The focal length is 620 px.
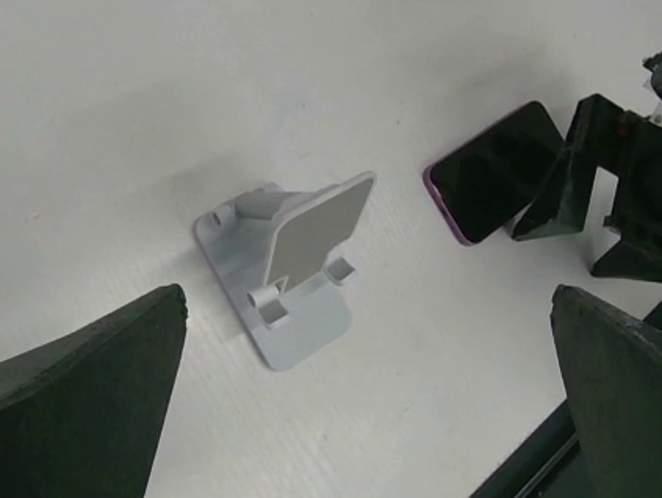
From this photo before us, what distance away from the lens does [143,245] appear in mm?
370

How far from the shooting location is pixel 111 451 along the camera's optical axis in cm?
11.2

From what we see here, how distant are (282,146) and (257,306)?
0.122 meters

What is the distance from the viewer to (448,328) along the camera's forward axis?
1.478 feet

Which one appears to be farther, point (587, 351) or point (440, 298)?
point (440, 298)

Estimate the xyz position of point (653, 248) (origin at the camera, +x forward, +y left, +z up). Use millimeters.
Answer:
(421, -230, 0)

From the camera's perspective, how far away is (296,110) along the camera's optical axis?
0.428 meters

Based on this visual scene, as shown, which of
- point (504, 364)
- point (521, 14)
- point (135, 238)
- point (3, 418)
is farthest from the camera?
point (521, 14)

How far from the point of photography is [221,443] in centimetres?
37.0

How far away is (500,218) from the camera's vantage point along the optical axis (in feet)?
1.574

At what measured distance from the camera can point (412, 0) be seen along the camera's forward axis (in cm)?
48.7

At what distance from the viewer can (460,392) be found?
446 mm

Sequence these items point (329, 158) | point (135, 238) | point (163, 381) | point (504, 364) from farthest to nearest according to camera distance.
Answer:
1. point (504, 364)
2. point (329, 158)
3. point (135, 238)
4. point (163, 381)

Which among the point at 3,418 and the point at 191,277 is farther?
the point at 191,277

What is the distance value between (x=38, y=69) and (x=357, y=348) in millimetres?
259

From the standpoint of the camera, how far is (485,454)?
44.6cm

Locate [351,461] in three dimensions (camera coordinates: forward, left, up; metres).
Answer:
(0.402, -0.014, -0.137)

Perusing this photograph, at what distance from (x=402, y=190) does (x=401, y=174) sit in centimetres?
1.2

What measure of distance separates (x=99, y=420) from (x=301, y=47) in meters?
0.373

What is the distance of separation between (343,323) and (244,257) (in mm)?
79

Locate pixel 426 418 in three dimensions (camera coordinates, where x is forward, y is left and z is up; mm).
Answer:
(430, -67, -119)

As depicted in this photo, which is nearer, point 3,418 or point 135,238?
point 3,418

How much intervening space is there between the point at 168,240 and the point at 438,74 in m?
0.254
